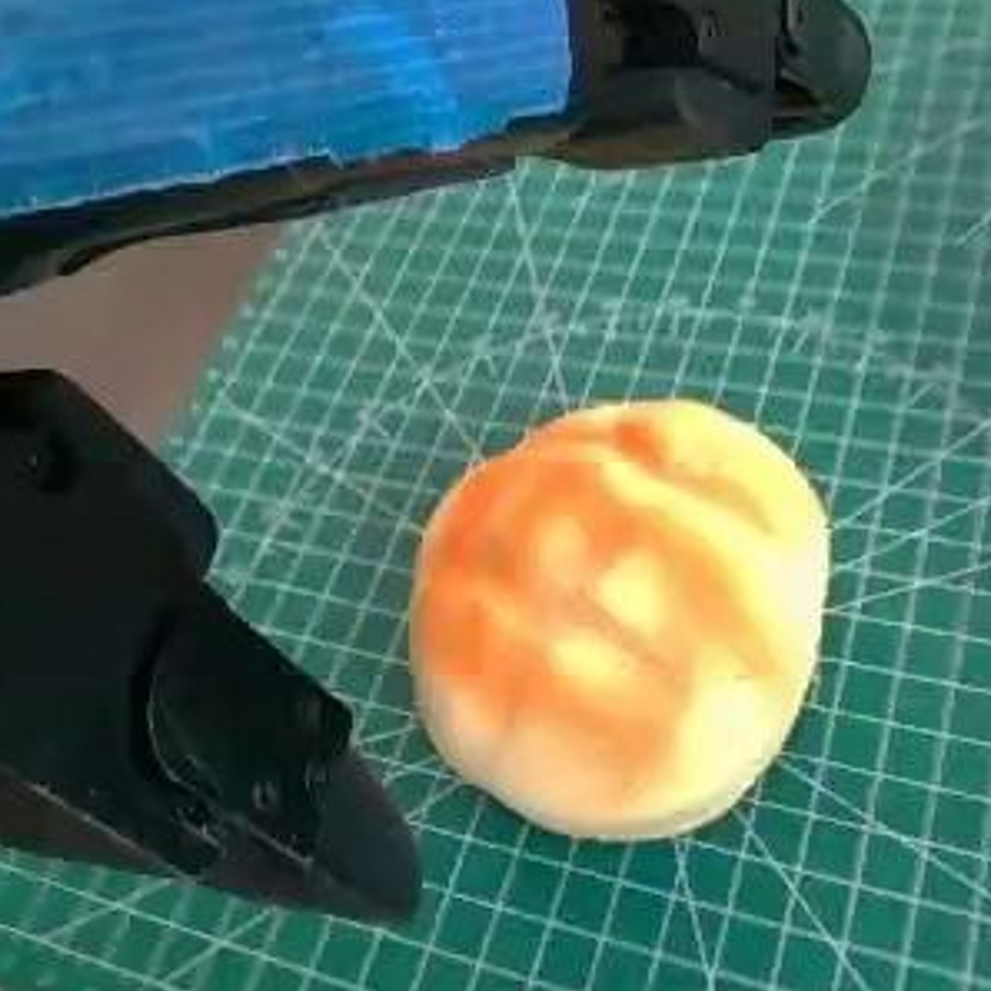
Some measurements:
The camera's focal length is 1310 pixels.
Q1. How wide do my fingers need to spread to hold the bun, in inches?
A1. Something like 2.8 inches.

